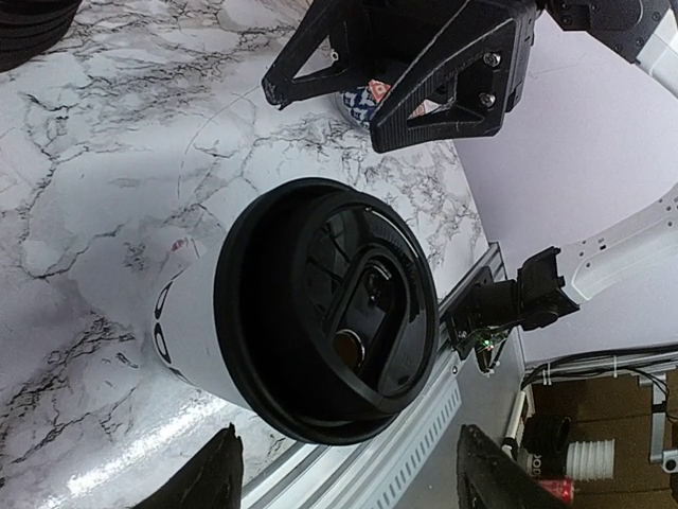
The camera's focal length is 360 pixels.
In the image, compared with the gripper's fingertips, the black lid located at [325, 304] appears higher.
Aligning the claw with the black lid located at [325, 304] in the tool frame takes 0.6 centimetres to the left and 3.8 centimetres up.
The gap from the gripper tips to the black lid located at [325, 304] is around 4.2 centimetres.
